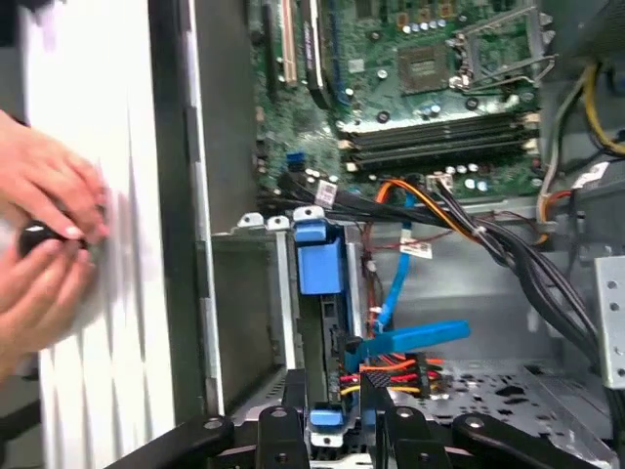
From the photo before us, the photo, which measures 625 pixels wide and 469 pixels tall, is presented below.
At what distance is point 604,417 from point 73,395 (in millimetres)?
494

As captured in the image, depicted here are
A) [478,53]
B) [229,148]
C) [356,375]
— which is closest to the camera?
[356,375]

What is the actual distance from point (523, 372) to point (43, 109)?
0.57 meters

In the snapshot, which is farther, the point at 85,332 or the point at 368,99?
the point at 85,332

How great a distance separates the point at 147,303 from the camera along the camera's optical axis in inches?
16.39

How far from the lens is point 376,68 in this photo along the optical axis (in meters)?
0.35

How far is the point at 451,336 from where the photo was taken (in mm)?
190

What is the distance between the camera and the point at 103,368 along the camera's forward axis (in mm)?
428

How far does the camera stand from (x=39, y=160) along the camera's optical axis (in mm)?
399

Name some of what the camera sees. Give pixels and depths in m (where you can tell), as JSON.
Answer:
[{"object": "flat blue cable", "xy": [395, 296]}, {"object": "disk", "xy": [317, 265], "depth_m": 0.212}]

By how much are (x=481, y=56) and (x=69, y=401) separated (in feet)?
1.81

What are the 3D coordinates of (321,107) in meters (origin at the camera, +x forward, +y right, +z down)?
(0.329, 0.010, -0.111)

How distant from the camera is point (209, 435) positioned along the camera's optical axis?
0.328 ft

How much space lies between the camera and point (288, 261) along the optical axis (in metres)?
0.22

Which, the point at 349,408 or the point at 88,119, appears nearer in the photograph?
the point at 349,408

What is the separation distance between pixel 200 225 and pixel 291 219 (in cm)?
5.1

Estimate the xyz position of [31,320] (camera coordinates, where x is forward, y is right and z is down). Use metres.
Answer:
(0.376, -0.273, 0.081)

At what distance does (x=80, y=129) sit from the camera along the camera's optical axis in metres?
0.44
